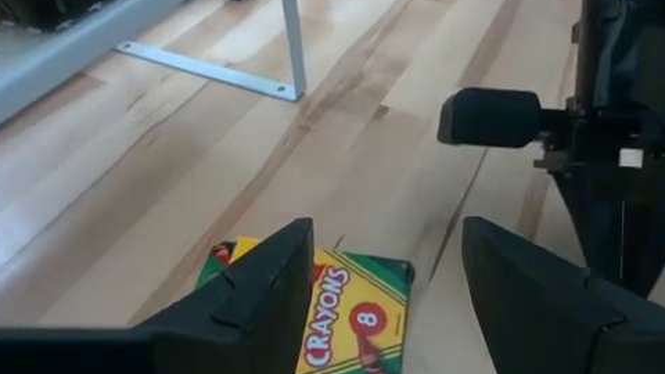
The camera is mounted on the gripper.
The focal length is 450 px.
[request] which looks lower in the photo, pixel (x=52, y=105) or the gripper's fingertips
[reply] the gripper's fingertips
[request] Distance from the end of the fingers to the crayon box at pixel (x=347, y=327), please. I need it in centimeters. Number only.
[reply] 12.3
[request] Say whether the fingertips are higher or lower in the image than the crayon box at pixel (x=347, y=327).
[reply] higher
